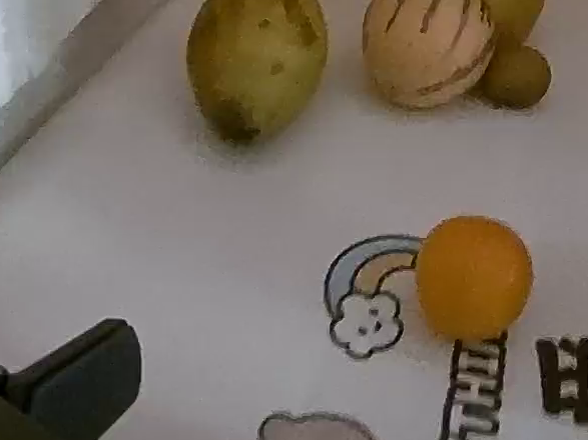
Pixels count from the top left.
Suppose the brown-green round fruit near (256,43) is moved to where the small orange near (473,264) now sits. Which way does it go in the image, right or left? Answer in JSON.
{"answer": "right"}
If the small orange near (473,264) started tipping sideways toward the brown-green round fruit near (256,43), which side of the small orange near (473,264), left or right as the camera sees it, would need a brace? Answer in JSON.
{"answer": "left"}
